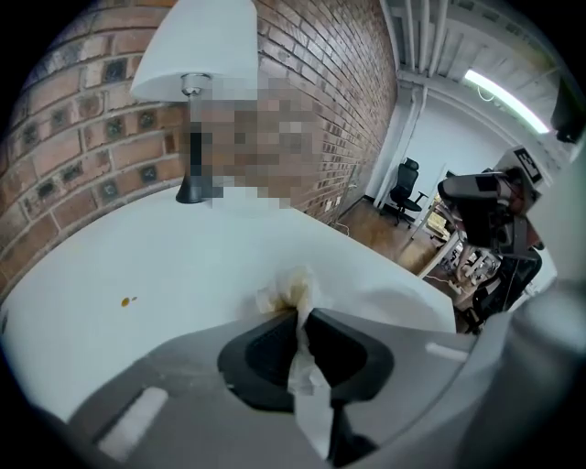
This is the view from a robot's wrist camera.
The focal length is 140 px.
Prompt: I need to know: is the crumpled white tissue @ (292,289) over 0.08 metres from the camera?
Response: Yep.

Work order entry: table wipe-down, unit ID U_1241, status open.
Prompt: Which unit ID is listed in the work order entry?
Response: The unit ID listed is U_1241.

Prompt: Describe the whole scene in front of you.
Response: My gripper is holding a crumpled, pale tissue-like piece over a white tabletop with a small brownish-yellow spot on it. A lamp with a white shade stands by a brick wall, and part of the view near it is pixelated. To the right is a room with a black office chair, cluttered equipment and a bright ceiling light.

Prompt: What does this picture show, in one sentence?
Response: It shows a wide-angle view of a dark-jawed gripper with a crumpled whitish piece of material at a white table, with a lamp, a brick wall and a workspace beyond.

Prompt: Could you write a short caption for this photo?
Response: A robot gripper holds a crumpled pale tissue over a white table beside a brick wall.

Prompt: Taking depth into account, what's the distance between the crumpled white tissue @ (292,289) and the office chair @ (404,187) in m?
Response: About 2.98 metres.

